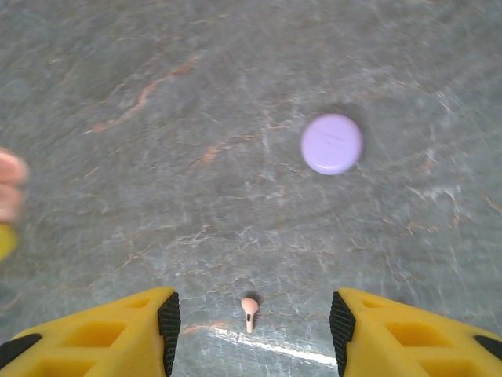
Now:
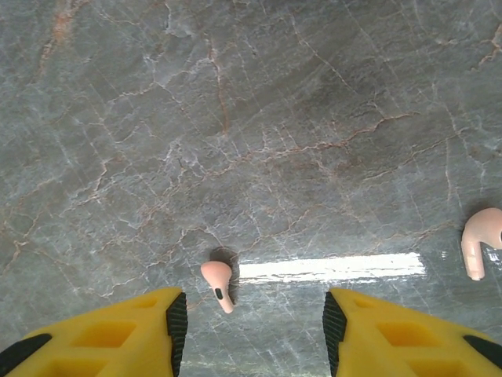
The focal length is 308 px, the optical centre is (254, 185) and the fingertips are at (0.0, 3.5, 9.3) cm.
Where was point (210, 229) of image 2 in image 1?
[253, 280]
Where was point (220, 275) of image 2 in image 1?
[252, 307]
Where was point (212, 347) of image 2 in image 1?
[231, 355]
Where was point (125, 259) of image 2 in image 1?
[196, 284]
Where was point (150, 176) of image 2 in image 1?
[228, 241]
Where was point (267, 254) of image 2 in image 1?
[281, 302]
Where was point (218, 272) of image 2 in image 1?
[251, 305]
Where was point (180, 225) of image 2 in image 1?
[236, 273]
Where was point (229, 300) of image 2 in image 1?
[252, 324]
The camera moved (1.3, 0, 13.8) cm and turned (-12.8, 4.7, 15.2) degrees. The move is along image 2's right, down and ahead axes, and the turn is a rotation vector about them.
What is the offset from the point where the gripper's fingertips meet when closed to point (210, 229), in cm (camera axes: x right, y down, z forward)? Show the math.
In image 1: (253, 280)
Lens distortion: small
With the camera's turn undone = (253, 280) rotated by (12.8, -4.7, -15.2) degrees = (244, 210)
Parallax in x = 244 - 210 = 34 px
Pixels from centre = 244 - 254 = -10 px
Depth = (focal length * move right - pixels from centre * move ahead) / parallax = (308 * 1.3 - (-10) * 13.8) / 34 = (400.4 - (-138)) / 34 = 538.4 / 34 = 15.8 cm
Right of the camera = (x - centre x) * depth / focal length = (210 - 254) * 15.8 / 308 = -2.3 cm
Down from the camera = (y - centre y) * depth / focal length = (229 - 185) * 15.8 / 308 = 2.3 cm
Offset = (right, down, depth) - fingertips = (-2.3, 2.3, 15.8) - (0.0, 3.5, 9.3) = (-2.3, -1.2, 6.5) cm
If I closed now, would that point be between the fingertips? no
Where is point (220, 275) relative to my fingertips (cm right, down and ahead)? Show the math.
In image 1: (252, 307)
Lens distortion: small
With the camera's turn undone = (252, 307) rotated by (12.8, -4.7, -15.2) degrees = (249, 233)
Parallax in y = 233 - 275 = -42 px
Pixels from centre = 233 - 185 = 48 px
Depth = (focal length * move down - pixels from centre * move ahead) / parallax = (308 * 0 - 48 * 13.8) / (-42) = (0 - 662.4) / (-42) = -662.4 / (-42) = 15.8 cm
Right of the camera = (x - centre x) * depth / focal length = (220 - 254) * 15.8 / 308 = -1.7 cm
Down from the camera = (y - centre y) * depth / focal length = (275 - 185) * 15.8 / 308 = 4.6 cm
Offset = (right, down, depth) - fingertips = (-1.7, 4.6, 15.8) - (0.0, 3.5, 9.3) = (-1.7, 1.1, 6.5) cm
If I closed now, would that point be between the fingertips? no
